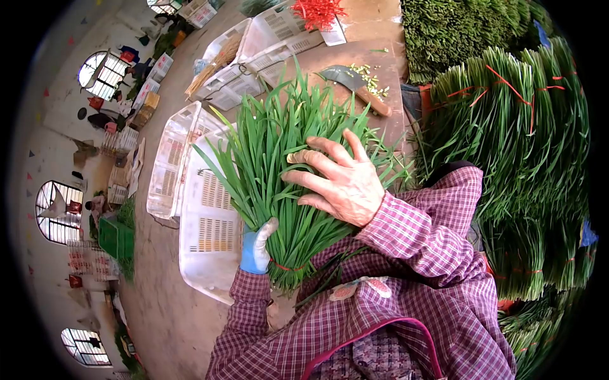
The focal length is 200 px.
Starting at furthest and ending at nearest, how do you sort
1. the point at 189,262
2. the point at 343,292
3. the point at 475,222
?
the point at 189,262, the point at 475,222, the point at 343,292

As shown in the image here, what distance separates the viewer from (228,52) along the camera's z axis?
995 millimetres

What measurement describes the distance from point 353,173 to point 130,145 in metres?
3.651

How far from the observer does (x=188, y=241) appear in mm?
750

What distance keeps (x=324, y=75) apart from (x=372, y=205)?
0.482 m

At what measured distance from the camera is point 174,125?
3.685ft

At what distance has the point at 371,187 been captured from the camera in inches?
9.50

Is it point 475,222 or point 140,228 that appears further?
point 140,228

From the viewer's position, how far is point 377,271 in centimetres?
40.5

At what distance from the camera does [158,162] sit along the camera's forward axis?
40.32 inches

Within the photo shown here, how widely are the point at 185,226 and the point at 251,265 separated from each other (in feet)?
1.974

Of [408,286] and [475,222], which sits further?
[475,222]

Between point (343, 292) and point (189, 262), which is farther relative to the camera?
point (189, 262)

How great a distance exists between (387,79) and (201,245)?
39.45 inches

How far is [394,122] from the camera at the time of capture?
415 millimetres

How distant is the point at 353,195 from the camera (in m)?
0.236

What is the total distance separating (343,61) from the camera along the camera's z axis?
521 mm

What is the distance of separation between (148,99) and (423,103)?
3.301 meters

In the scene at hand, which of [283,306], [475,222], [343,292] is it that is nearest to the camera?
[343,292]

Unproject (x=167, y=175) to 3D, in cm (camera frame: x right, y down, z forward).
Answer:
(-96.4, -7.3, 110.4)

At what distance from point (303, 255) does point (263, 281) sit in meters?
0.099

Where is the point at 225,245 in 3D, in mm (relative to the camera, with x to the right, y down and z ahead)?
(-426, 317, 931)

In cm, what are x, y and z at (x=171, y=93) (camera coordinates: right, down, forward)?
(-187.2, -128.3, 199.0)
